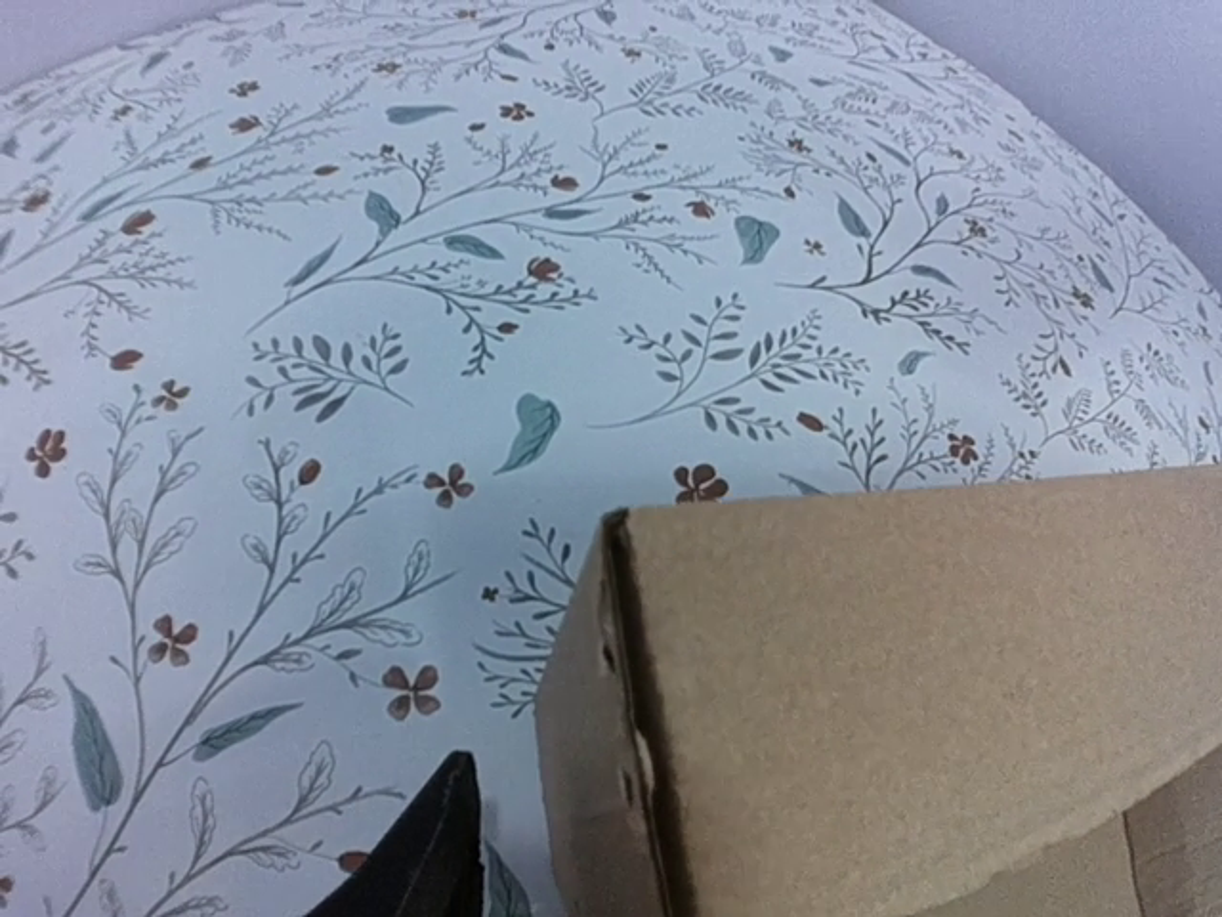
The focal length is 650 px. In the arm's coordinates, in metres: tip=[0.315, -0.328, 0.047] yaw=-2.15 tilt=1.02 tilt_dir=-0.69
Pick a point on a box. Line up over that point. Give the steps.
Box: pixel (919, 702)
Going straight down, the gripper lands at: (607, 786)
Error right in the image ≈ 0.026 m
Error up in the image ≈ 0.004 m
Image right, in the arm's axes = (cos(yaw), sin(yaw)) = (cos(-2.15), sin(-2.15)) = (-0.547, -0.837)
Image up, in the arm's axes = (-sin(yaw), cos(yaw)) = (0.837, -0.547)
Move = error right * image right + error up * image up = 0.026 * (-0.547, -0.837) + 0.004 * (0.837, -0.547) = (-0.011, -0.024) m
Target = tip + move = (0.315, -0.328) + (-0.011, -0.024) = (0.304, -0.352) m
Length of the move = sqrt((-0.011)^2 + (-0.024)^2) = 0.026 m
Already lined up (within 0.02 m)? 0.026 >= 0.02, so no
